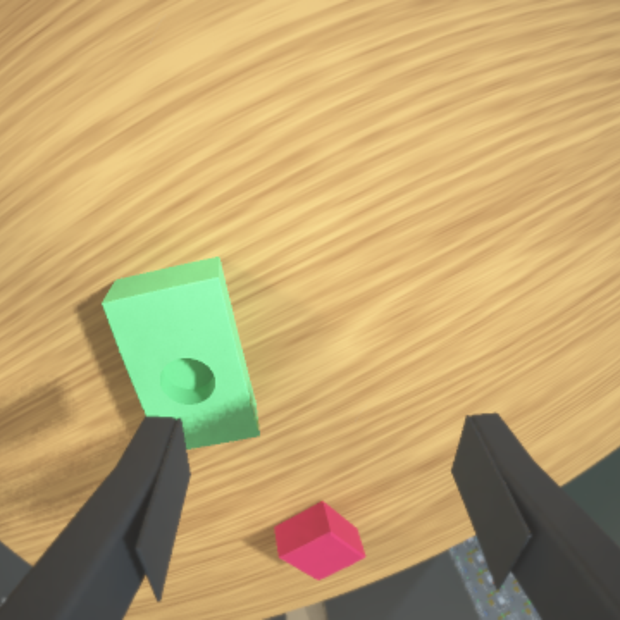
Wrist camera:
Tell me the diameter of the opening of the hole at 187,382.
21 millimetres
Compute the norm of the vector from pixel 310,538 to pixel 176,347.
136 millimetres
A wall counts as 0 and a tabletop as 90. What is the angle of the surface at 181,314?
90 degrees
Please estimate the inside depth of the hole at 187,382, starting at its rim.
11 millimetres
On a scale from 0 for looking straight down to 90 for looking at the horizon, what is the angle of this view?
27 degrees
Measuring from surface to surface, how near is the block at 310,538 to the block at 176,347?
80 millimetres
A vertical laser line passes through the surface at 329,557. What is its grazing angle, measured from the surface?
90 degrees
